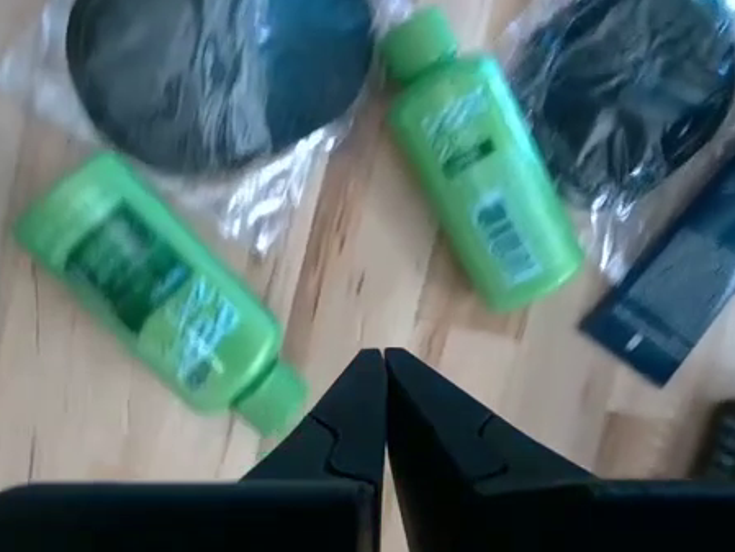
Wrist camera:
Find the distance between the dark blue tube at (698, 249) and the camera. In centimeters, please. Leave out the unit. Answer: 20.2
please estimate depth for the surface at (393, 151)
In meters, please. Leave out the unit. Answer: 0.189
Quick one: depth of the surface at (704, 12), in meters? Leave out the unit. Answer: 0.205
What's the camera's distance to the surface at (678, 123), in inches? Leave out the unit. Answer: 8.1
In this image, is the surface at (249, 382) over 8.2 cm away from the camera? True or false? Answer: True
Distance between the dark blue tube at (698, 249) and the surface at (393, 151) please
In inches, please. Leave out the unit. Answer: 4.7
